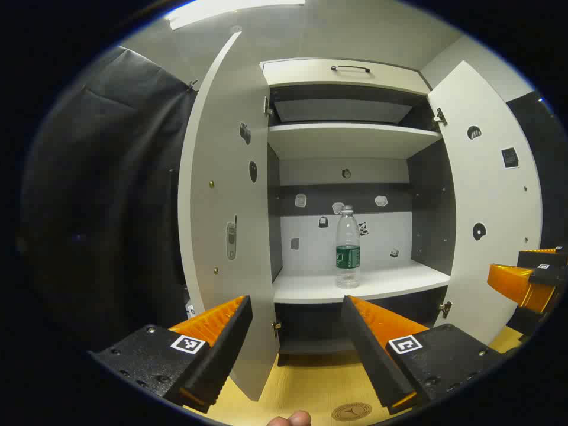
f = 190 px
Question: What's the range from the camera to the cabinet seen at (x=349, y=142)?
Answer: 19.3 inches.

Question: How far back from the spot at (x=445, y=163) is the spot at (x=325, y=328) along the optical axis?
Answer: 4.9 inches.

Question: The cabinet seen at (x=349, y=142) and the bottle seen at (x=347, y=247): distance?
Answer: 13.2 inches.

